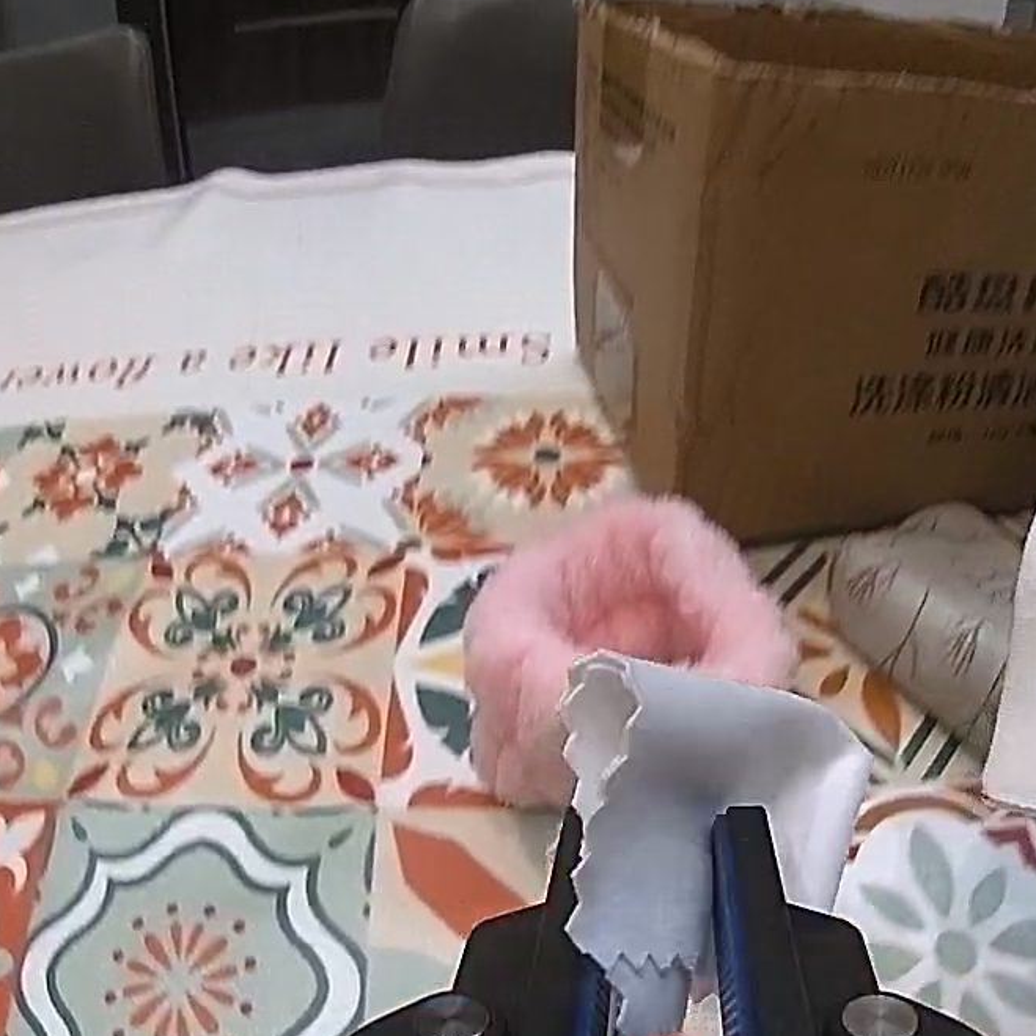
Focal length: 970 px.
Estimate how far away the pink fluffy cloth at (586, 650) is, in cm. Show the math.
True size ≈ 7.4 cm
Endpoints: (473, 713), (746, 564)
Size in pixels = √((746 − 473)² + (713 − 564)²) = 311 px
Distance = focal length × true size ÷ size in pixels = 970 × 7.4 ÷ 311 = 23.1 cm
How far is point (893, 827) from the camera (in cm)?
23.6
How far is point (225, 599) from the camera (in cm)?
28.1
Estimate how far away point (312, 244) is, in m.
0.481
